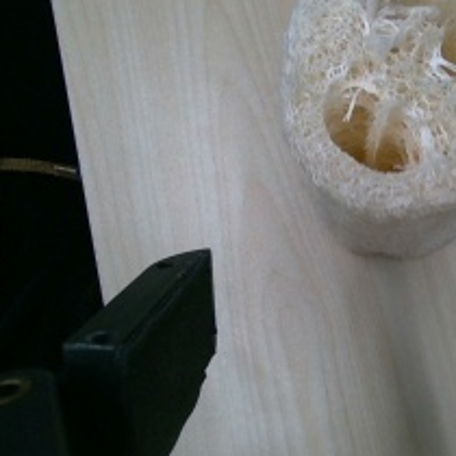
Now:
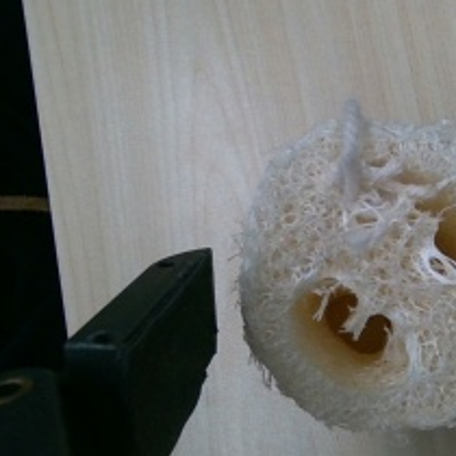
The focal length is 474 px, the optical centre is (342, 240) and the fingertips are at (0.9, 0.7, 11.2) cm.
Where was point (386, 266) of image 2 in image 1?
[403, 69]
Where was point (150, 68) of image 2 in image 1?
[166, 0]
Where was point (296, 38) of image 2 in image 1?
out of view
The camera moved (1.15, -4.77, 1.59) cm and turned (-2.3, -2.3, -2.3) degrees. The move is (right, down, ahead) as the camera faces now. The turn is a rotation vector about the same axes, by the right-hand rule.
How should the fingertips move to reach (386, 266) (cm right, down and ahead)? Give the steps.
Match in image 1: (403, 69)
Lens distortion: small
Corrected for the turn = (403, 69) rotated by (2.3, 2.3, 2.3) degrees = (431, 49)
Shift in y = 49 − 266 = -217 px
Pixels from centre = 49 − 240 = -191 px
Depth = (focal length × move down − pixels from centre × move ahead) / shift = (474 × (-4.77) − (-191) × 1.59) / (-217) = (-2260.98 − (-303.69)) / (-217) = -1957.29 / (-217) = 9.0 cm
Right of the camera = (x − centre x) × depth / focal length = (386 − 342) × 9.0 / 474 = 0.8 cm
Down from the camera = (y − centre y) × depth / focal length = (266 − 240) × 9.0 / 474 = 0.5 cm
From the fingertips = (right, down, depth) − fingertips = (0.8, 0.5, 9.0) − (0.9, 0.7, 11.2) = (-0.1, -0.2, -2.2) cm
Would the fingertips close on that exact spot? yes
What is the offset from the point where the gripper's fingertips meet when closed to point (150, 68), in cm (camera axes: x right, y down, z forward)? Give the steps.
Match in image 1: (166, 0)
Lens distortion: small
Corrected for the turn = (166, 0) rotated by (2.3, 2.3, 2.3) degrees = (194, -28)
Shift in y = -28 − 68 = -96 px
Pixels from centre = -28 − 240 = -268 px
Depth = (focal length × move down − pixels from centre × move ahead) / shift = (474 × (-4.77) − (-268) × 1.59) / (-96) = (-2260.98 − (-426.12)) / (-96) = -1834.86 / (-96) = 19.1 cm
Right of the camera = (x − centre x) × depth / focal length = (150 − 342) × 19.1 / 474 = -7.7 cm
Down from the camera = (y − centre y) × depth / focal length = (68 − 240) × 19.1 / 474 = -6.9 cm
From the fingertips = (right, down, depth) − fingertips = (-7.7, -6.9, 19.1) − (0.9, 0.7, 11.2) = (-8.6, -7.6, 7.9) cm
Would the fingertips close on that exact spot? no
